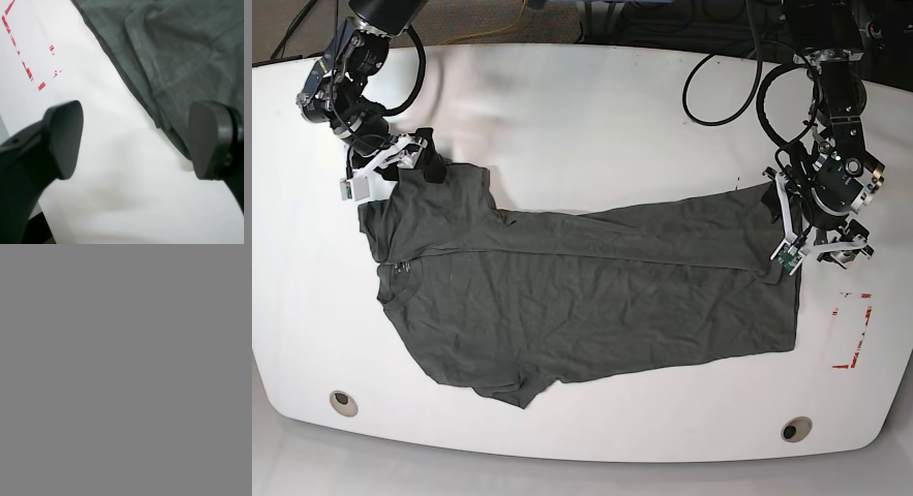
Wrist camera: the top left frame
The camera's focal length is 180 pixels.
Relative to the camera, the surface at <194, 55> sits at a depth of 16.2 centimetres.
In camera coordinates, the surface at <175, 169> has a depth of 21.2 centimetres.
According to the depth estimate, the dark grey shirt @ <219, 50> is 14.9 centimetres from the camera.
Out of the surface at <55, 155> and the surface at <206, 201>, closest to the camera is the surface at <55, 155>.
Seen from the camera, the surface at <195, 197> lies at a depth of 20.3 centimetres.
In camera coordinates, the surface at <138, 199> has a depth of 25.5 centimetres.
